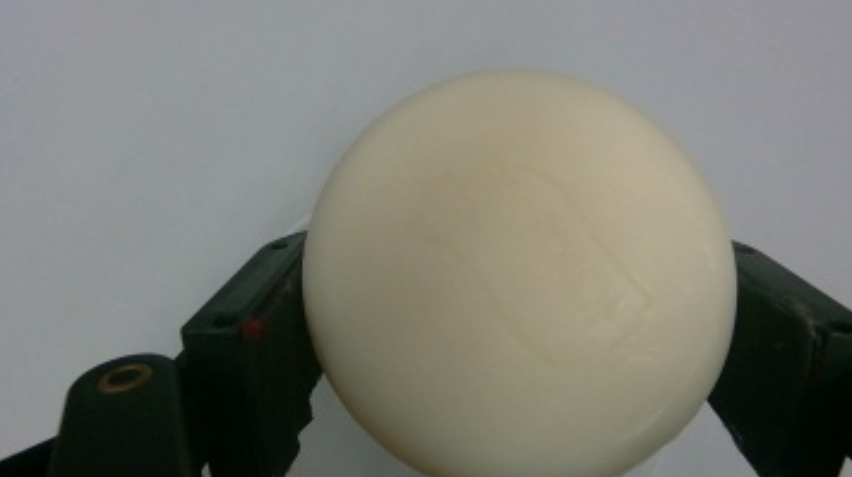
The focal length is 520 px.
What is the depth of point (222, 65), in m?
0.21
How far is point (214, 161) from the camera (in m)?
0.20
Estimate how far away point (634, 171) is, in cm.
7.0
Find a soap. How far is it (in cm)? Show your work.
Pixel: (522, 267)
Opposite edges: (364, 131), (671, 438)
Size in the image = sqrt((671 - 364)^2 + (438 - 131)^2) = 434 px
Actual size ≈ 5.9 cm
Distance = focal length * actual size / size in the image = 520 * 5.9 / 434 = 7.1 cm
